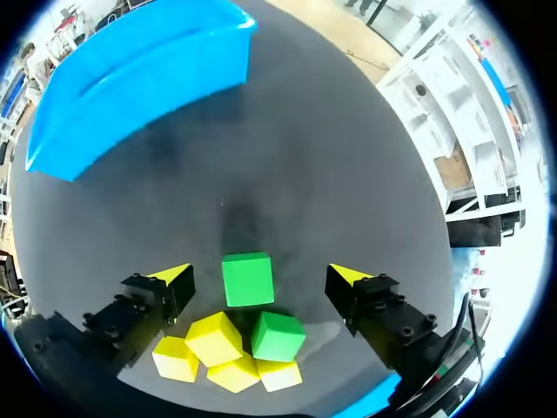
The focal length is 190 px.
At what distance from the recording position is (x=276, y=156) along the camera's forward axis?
0.138 m

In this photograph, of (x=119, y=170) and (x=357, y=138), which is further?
(x=357, y=138)

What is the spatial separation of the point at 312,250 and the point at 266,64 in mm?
184

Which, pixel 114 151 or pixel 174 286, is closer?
pixel 174 286

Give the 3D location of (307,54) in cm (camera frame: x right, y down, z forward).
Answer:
(4.8, -17.8, 16.3)

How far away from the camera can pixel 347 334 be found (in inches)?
4.92

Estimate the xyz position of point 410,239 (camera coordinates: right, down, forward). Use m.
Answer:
(0.147, 0.037, 0.145)

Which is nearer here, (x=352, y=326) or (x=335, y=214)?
(x=352, y=326)

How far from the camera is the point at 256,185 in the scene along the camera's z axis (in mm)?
133

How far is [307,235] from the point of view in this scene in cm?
13.3

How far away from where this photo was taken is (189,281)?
9.1 centimetres

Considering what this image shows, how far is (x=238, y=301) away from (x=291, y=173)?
0.319 ft

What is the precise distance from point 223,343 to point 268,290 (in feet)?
0.155

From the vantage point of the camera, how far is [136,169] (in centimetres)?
12.3

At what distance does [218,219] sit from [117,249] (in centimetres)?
9.6

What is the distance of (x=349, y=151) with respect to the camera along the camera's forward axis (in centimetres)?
14.8

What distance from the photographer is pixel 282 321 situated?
110mm

